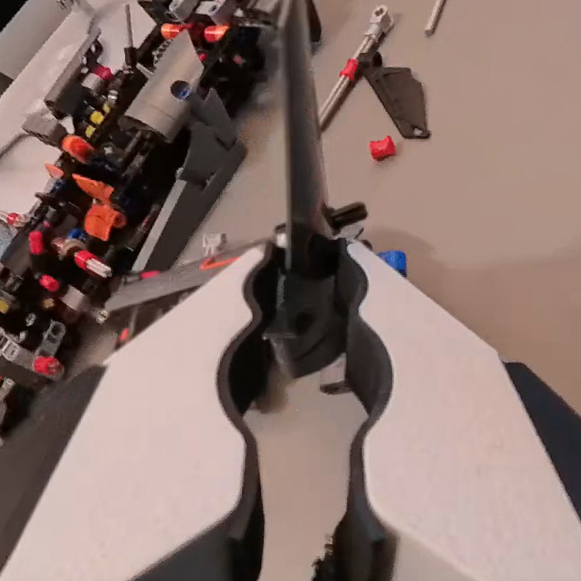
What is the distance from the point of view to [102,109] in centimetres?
31.1

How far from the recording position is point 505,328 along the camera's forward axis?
16.9 centimetres

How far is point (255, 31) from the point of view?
0.293m

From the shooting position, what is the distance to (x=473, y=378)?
90mm

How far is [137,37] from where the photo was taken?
39.5 centimetres
